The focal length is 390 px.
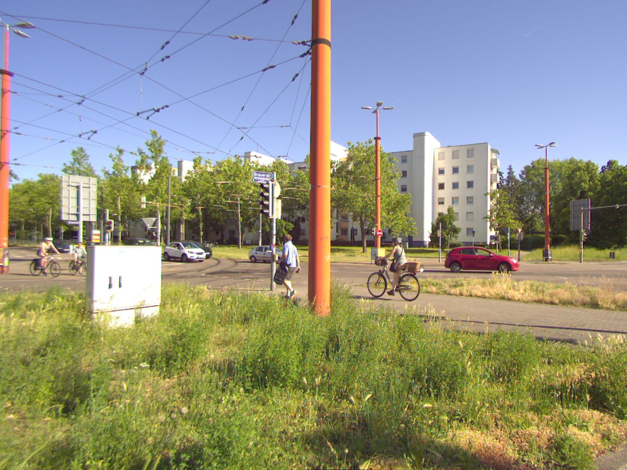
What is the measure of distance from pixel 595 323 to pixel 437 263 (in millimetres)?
15068

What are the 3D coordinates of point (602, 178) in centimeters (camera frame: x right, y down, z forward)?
(4664, -880, 5918)

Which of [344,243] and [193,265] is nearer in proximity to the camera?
[193,265]

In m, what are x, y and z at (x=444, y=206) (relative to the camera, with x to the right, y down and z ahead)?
(24.83, -5.19, 71.14)

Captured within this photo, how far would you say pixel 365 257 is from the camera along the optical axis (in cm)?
3521

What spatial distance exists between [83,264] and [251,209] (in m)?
61.8

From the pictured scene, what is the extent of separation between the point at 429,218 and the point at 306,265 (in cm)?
6799

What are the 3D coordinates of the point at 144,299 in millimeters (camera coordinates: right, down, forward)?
(-3121, 1146, 7382)

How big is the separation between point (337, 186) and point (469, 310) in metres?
46.9

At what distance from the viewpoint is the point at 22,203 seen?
237 feet

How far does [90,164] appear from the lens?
5887 cm

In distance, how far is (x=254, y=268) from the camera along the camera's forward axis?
910 inches

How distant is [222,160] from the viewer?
182 ft

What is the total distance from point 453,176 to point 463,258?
175 feet

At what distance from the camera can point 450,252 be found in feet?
71.3

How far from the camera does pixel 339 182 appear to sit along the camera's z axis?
5369cm

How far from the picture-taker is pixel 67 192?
30.5 m

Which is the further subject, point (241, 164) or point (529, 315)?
point (241, 164)

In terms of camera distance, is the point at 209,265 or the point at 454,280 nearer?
the point at 454,280

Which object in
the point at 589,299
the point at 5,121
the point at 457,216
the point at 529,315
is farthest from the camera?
the point at 457,216

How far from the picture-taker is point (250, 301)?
310 inches

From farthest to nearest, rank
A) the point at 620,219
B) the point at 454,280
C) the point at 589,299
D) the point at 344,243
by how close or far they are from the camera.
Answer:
the point at 344,243 > the point at 620,219 > the point at 454,280 > the point at 589,299

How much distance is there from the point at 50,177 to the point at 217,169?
26747mm
